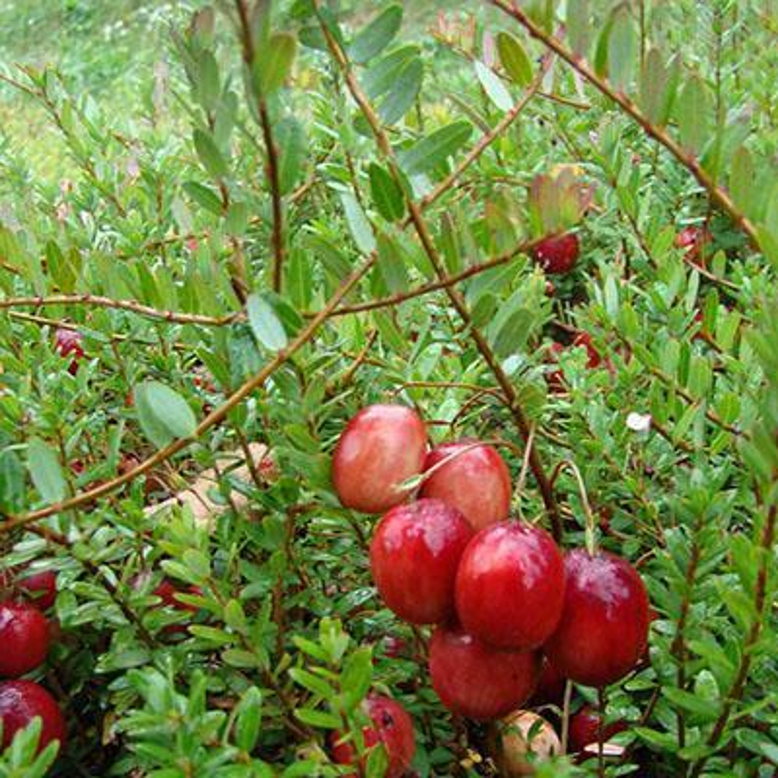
Can you estimate how wide the red cranberry at (600, 619) actually is?
=> The red cranberry at (600, 619) has a width of 1.2 centimetres.
Length of the red cranberry at (600, 619)?
=> End to end, the red cranberry at (600, 619) spans about 1.8 centimetres.
